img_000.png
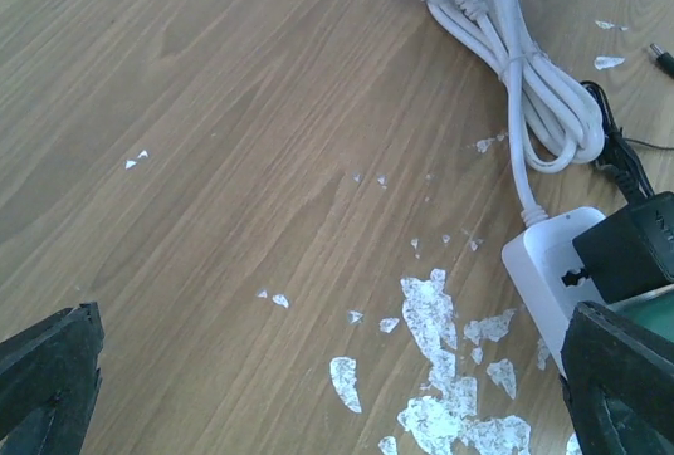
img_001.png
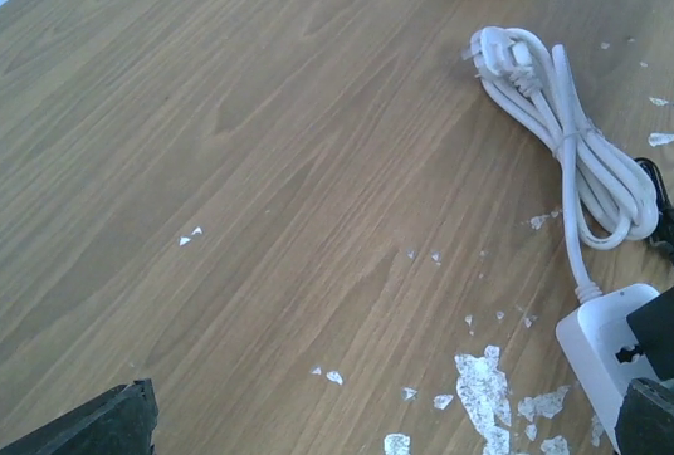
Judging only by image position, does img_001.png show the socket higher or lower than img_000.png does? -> lower
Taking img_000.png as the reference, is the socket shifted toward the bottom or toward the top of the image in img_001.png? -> toward the bottom
